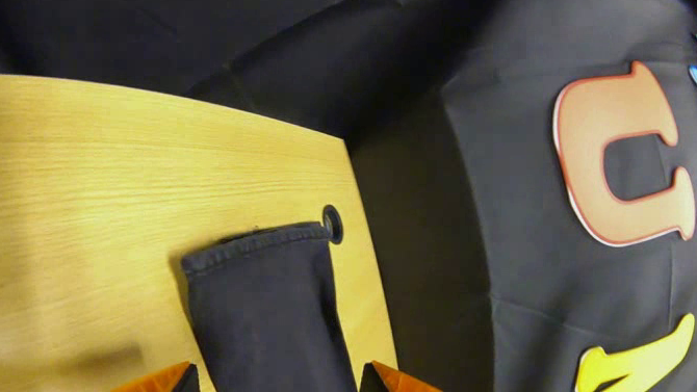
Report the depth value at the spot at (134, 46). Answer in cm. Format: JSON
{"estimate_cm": 44.8}

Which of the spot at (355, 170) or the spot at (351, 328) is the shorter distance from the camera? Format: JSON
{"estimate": "spot at (351, 328)"}

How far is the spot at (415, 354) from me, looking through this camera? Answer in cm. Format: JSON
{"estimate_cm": 49.9}

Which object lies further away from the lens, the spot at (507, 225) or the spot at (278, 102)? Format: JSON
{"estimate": "spot at (278, 102)"}

